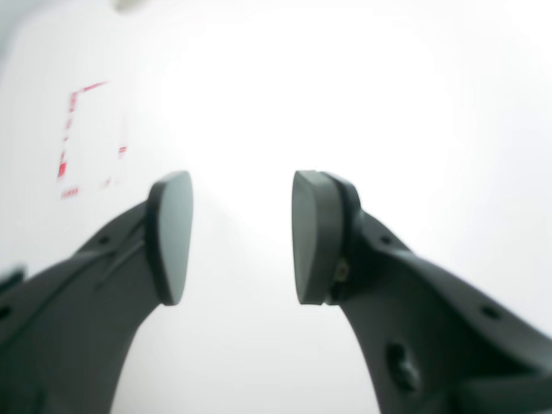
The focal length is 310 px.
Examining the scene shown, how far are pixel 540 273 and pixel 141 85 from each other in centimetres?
38.8

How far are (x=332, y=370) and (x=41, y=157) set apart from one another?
386 mm

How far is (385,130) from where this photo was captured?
0.782ft

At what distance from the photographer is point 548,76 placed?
0.221 meters

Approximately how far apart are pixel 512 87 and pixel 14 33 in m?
0.744

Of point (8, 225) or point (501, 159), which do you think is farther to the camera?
point (8, 225)

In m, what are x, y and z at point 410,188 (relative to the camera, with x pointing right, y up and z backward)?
(0.088, 0.012, -0.214)

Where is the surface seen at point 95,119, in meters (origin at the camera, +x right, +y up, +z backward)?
(-0.213, 0.103, -0.351)

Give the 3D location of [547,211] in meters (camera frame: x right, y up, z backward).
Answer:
(0.152, -0.003, -0.188)

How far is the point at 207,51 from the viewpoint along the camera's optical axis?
0.344 metres

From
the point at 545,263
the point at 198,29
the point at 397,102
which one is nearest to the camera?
the point at 545,263

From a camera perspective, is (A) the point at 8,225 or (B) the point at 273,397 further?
(A) the point at 8,225

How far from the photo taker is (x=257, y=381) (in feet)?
0.599

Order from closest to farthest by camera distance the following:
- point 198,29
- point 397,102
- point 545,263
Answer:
1. point 545,263
2. point 397,102
3. point 198,29

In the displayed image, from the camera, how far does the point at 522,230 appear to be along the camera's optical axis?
0.614 ft

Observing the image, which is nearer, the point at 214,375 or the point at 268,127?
the point at 214,375

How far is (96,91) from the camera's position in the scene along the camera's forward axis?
1.238 ft

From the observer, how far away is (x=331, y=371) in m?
0.176

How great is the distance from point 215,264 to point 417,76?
210 millimetres

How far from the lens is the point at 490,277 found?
0.181m

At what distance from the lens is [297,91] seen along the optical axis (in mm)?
279

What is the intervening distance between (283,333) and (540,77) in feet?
0.786

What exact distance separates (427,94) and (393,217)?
10.3 cm
